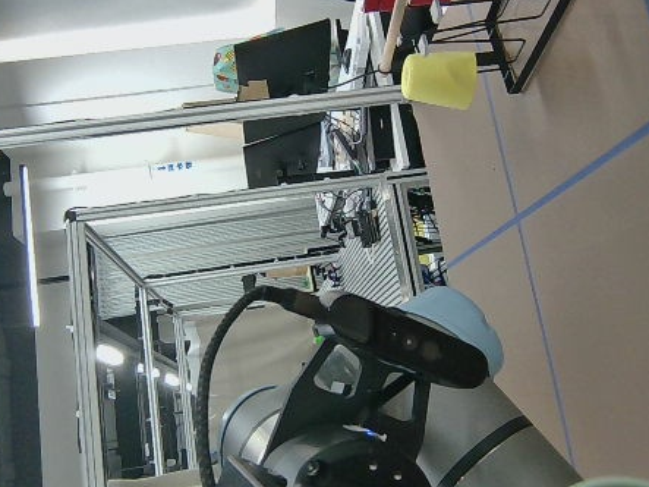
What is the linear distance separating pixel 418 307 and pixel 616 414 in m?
0.48

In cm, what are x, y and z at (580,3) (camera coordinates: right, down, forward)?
(28.2, -26.4, 74.4)

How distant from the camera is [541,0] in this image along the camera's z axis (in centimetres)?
82.5

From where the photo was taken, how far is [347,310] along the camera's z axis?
31.5 centimetres

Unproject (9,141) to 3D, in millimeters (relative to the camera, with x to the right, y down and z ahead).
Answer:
(-672, -217, 1420)

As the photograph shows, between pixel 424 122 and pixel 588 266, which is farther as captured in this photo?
pixel 424 122

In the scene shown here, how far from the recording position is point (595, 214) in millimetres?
785

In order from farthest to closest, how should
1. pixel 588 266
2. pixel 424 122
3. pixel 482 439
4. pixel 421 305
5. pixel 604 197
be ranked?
pixel 424 122
pixel 588 266
pixel 604 197
pixel 421 305
pixel 482 439

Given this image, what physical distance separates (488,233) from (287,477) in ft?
3.02

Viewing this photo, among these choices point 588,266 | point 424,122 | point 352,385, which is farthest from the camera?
point 424,122

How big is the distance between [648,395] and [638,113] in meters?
0.30

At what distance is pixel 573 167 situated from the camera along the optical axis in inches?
32.17

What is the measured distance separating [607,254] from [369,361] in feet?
1.79

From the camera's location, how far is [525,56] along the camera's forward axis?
2.928 ft

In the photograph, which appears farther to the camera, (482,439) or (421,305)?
(421,305)

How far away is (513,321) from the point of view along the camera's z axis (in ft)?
3.56

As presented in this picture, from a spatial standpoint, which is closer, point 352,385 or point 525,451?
point 352,385

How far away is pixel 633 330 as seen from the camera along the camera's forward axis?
0.74 m

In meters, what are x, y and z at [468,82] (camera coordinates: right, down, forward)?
(0.185, -0.208, 0.874)

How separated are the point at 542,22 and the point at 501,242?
1.203ft

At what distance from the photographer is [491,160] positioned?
3.509ft

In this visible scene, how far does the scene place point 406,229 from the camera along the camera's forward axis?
2.07 metres

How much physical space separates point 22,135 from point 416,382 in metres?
1.31
